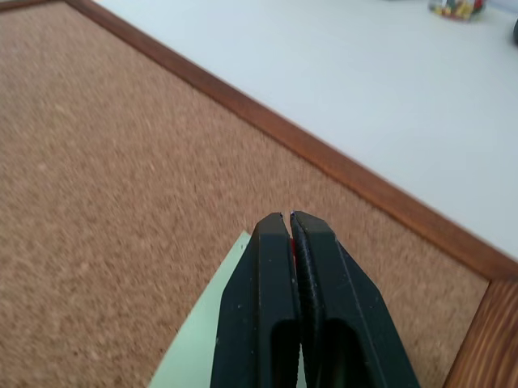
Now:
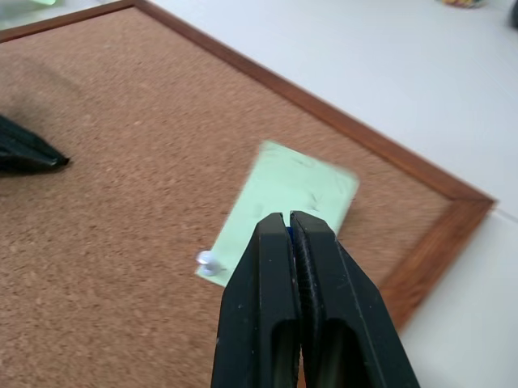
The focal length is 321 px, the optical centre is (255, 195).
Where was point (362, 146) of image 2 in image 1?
[359, 197]
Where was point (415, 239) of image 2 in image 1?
[451, 355]
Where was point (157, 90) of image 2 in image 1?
[78, 116]
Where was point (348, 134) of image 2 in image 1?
[340, 180]
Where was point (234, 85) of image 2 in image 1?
[187, 108]
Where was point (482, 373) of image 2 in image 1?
out of view
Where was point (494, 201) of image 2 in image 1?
out of view
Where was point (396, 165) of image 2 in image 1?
[408, 226]
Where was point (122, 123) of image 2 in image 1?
[18, 167]
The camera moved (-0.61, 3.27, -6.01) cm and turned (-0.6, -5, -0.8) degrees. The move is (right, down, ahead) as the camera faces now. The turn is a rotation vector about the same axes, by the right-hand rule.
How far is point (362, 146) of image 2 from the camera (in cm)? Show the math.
Same point in image 1: (359, 197)
Lens distortion: small
With the camera's turn undone = (359, 197) rotated by (0.6, 5, 0.8) degrees = (391, 195)
Shift in y = 195 - 146 = 49 px
Pixels from centre = 195 - 195 = 0 px
Depth = (focal length × move down - pixels from centre × move ahead) / shift = (321 × 3.27 - 0 × (-6.01)) / 49 = (1049.67 - 0) / 49 = 1049.67 / 49 = 21.4 cm
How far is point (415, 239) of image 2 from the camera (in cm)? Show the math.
Same point in image 1: (451, 355)
Lens distortion: small
With the camera's turn undone = (451, 355) rotated by (0.6, 5, 0.8) degrees = (488, 363)
Shift in y = 363 - 239 = 124 px
Pixels from centre = 363 - 195 = 168 px
Depth = (focal length × move down - pixels from centre × move ahead) / shift = (321 × 3.27 - 168 × (-6.01)) / 124 = (1049.67 - (-1009.68)) / 124 = 2059.35 / 124 = 16.6 cm
